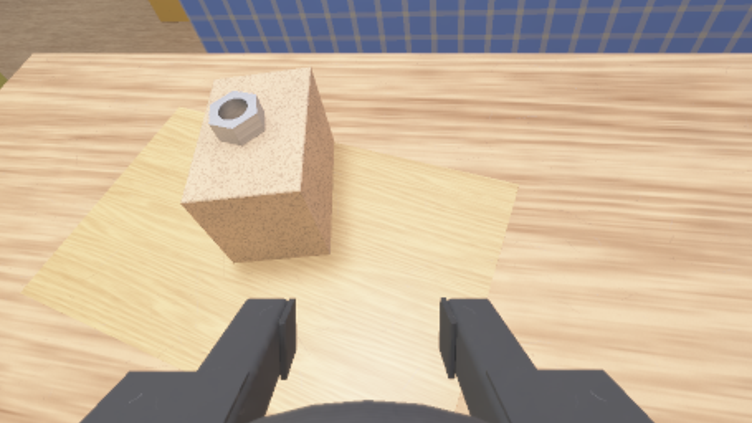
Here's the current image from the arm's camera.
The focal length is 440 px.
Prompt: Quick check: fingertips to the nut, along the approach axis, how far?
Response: 0.175 metres forward.

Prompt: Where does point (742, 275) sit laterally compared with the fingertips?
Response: Roughly 0.243 metres to the right.

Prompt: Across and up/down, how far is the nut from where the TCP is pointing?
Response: Needs 0.081 metres to the left and 0.053 metres up to point at the nut.

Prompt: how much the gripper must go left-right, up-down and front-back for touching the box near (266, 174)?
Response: 0.063 metres to the left, 0.023 metres up and 0.163 metres forward in the hand's frame.

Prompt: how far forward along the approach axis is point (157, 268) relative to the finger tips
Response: Point (157, 268): 0.225 metres.

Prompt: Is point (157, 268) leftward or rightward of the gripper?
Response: Confirmed: left.

